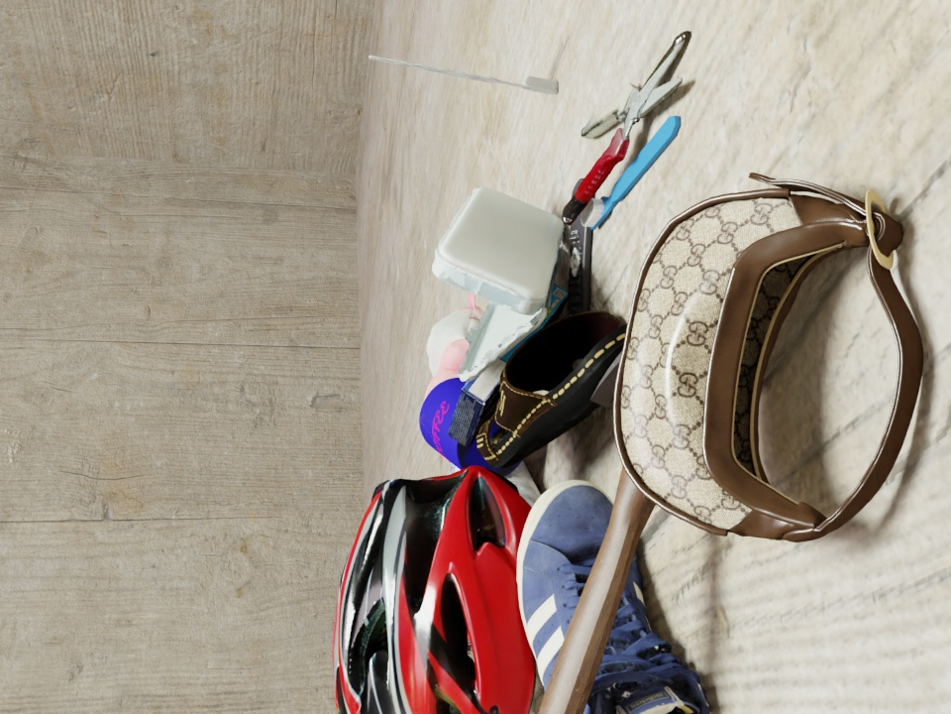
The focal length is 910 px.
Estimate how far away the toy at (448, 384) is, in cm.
105.6
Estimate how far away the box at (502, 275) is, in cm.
78.2
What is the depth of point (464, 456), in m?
0.851
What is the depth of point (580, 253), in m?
0.778
